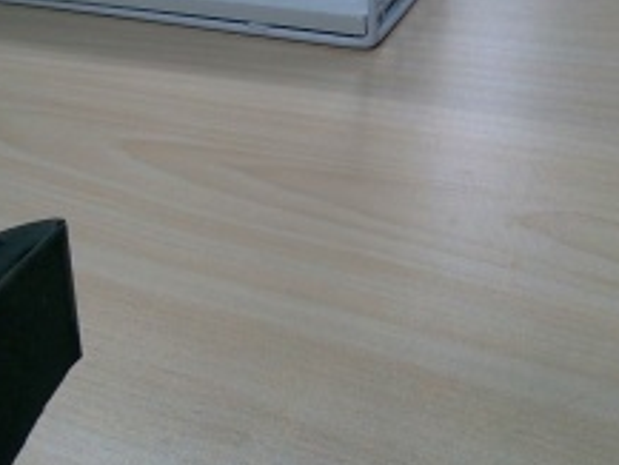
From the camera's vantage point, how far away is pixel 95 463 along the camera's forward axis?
0.454 feet

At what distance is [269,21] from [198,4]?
39 millimetres

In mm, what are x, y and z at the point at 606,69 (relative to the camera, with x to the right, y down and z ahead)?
(120, -66, 251)

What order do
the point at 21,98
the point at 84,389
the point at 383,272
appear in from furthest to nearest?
1. the point at 21,98
2. the point at 383,272
3. the point at 84,389

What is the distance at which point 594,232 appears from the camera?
0.18m

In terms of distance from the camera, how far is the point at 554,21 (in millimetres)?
290

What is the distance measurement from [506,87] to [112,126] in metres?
0.16

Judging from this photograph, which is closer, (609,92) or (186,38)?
(609,92)

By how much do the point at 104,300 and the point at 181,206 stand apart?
0.141ft

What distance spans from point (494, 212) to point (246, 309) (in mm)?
82

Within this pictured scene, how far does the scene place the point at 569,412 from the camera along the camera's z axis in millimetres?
140

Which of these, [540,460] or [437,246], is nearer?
[540,460]

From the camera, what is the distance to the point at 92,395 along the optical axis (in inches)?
5.97

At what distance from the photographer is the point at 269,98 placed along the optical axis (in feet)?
0.83

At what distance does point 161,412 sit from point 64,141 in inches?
5.34

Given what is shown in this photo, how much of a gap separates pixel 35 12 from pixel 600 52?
295 millimetres

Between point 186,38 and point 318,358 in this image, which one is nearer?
point 318,358

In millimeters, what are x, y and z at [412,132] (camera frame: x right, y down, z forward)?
(37, -37, 226)

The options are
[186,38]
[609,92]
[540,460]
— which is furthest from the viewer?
[186,38]

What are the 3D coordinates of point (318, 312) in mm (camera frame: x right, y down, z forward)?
(2, 21, 167)

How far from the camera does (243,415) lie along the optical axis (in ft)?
0.48

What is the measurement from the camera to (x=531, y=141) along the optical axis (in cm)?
21.8

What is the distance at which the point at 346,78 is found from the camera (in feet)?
0.85
